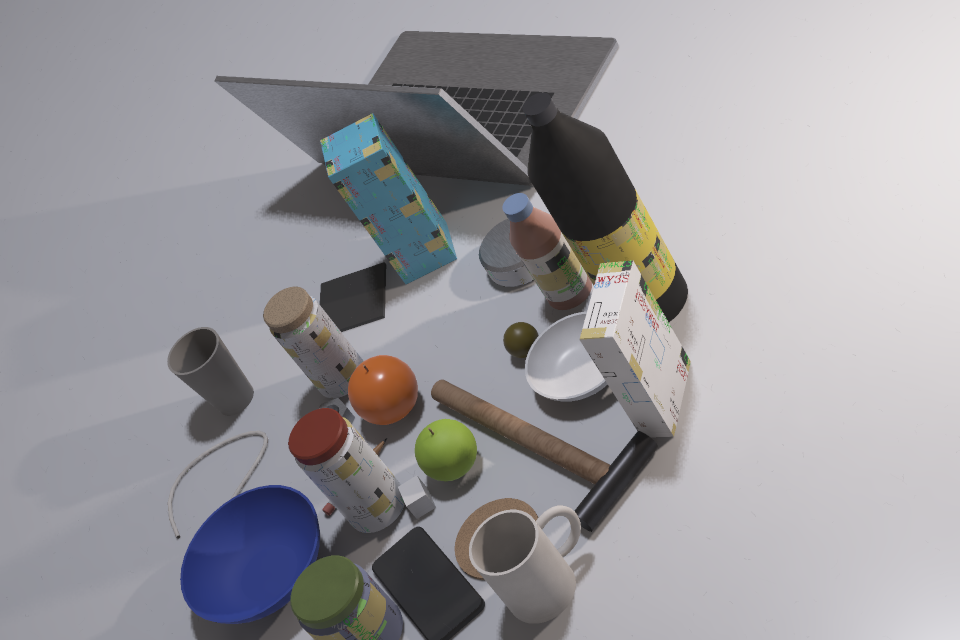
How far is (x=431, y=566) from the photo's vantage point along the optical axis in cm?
179.4

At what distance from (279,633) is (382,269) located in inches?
19.35

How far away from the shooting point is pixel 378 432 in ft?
6.425

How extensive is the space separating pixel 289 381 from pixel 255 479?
0.138 meters

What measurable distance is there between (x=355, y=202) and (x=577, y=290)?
0.275 m

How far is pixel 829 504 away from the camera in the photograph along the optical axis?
164.3 cm

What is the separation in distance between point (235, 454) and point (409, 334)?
0.808 ft

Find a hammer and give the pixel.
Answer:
[557, 450]

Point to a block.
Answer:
(416, 497)

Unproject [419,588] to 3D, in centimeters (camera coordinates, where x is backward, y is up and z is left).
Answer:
(-178.2, -27.4, 6.2)

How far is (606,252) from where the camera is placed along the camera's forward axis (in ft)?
5.860

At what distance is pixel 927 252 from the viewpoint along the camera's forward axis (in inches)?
70.11

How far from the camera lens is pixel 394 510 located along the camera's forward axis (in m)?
1.852

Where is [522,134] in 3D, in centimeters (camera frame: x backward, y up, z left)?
(-215.3, 22.8, -5.2)

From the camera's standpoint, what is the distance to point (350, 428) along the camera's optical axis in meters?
1.794

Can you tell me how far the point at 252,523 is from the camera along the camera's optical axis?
1.928 meters

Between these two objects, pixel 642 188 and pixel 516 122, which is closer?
pixel 642 188

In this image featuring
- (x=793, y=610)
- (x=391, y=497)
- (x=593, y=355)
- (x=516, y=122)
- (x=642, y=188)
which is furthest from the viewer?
(x=516, y=122)

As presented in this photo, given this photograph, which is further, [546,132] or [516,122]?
[516,122]
